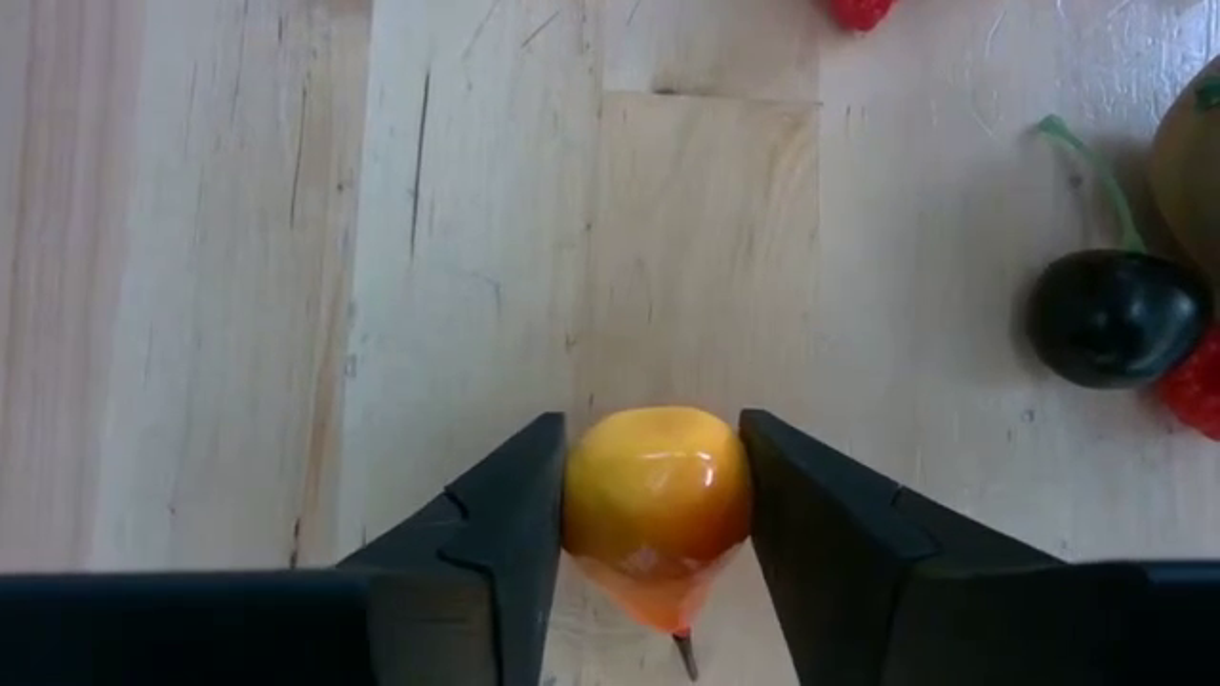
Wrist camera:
- open gripper how much for the small yellow-orange fruit in inches? A rough figure will do. Format: JSON
- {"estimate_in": 1}
- I want to know how far the black cherry is from the camera. In inches, please. A rough figure will do. Format: JSON
- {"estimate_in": 4}
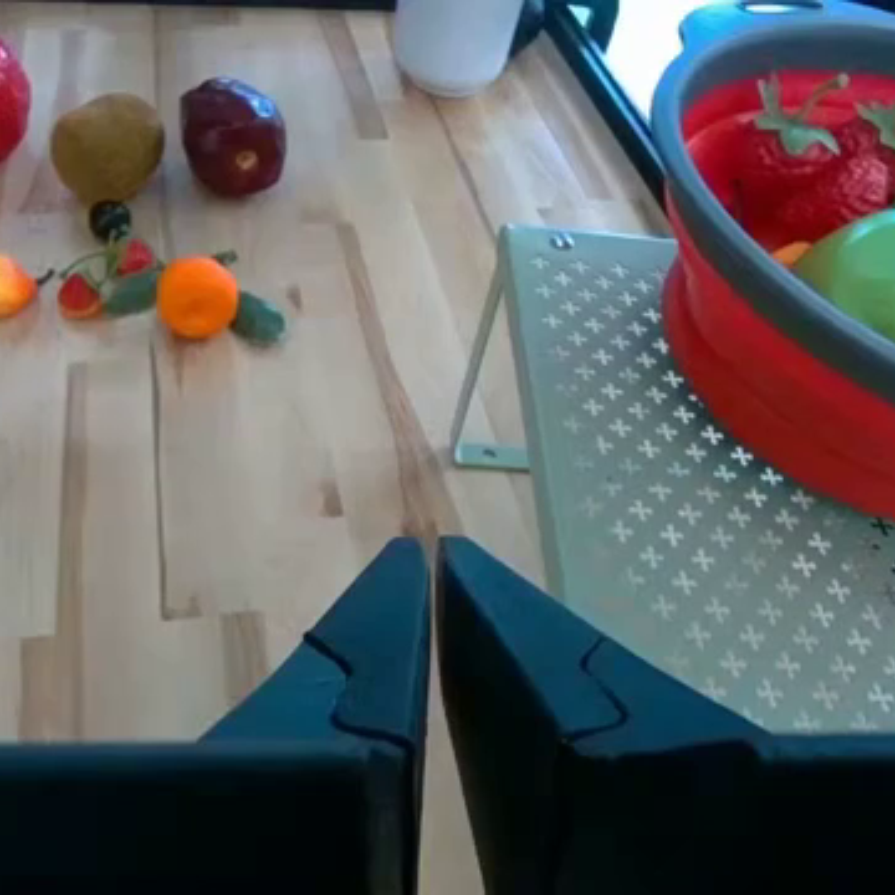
- open gripper how much for the brown kiwi in inches? A rough figure will do. Format: JSON
- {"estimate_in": 3}
- I want to know how far the dark red fruit is from the camera. In inches, please. A rough figure will do. Format: JSON
- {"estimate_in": 19}
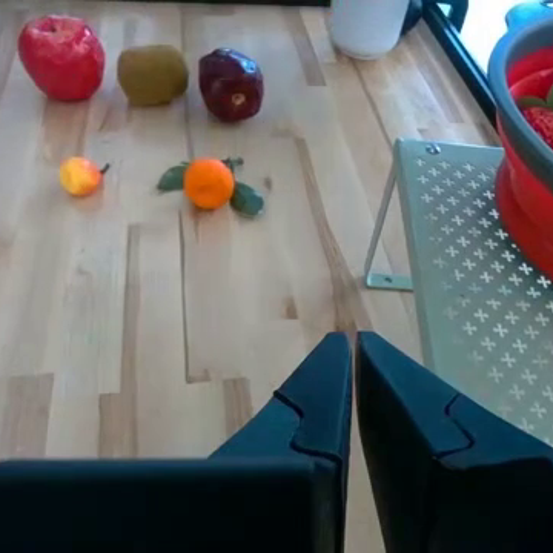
- I want to know how far the brown kiwi is from the camera. In inches, please. A rough figure will do. Format: JSON
- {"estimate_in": 19}
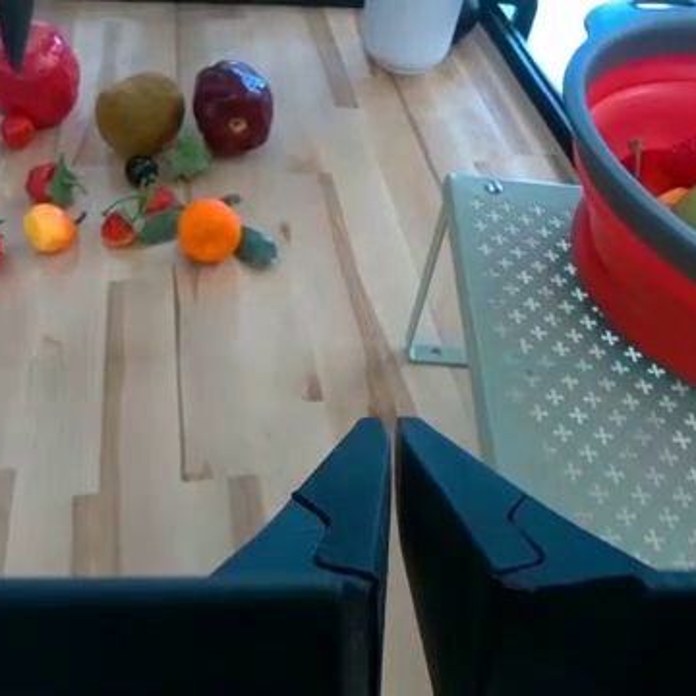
- I want to know how far the brown kiwi is from the camera. In inches, please. A rough figure will do. Format: JSON
- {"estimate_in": 19}
